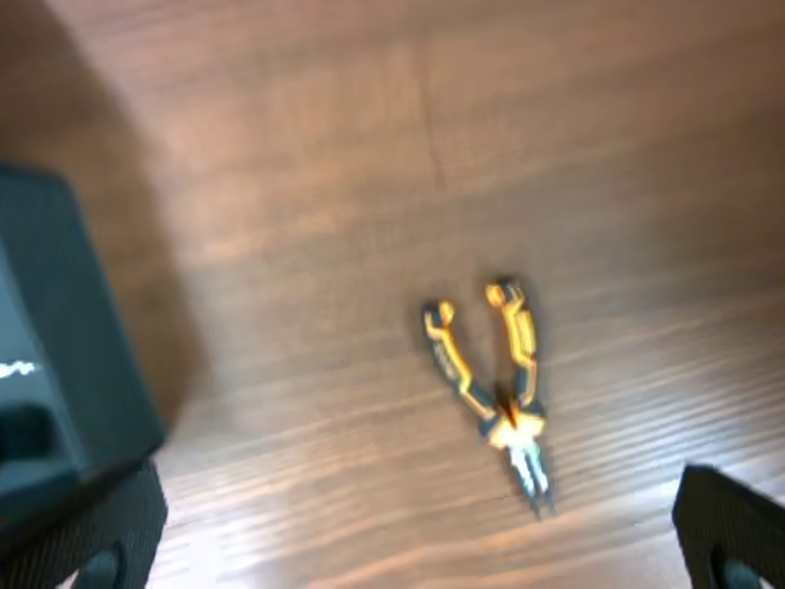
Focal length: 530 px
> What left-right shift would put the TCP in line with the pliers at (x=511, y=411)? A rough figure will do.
Right 59 mm
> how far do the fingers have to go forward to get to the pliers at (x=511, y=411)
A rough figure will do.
220 mm
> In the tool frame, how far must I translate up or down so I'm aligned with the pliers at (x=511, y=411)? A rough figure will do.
Down 149 mm
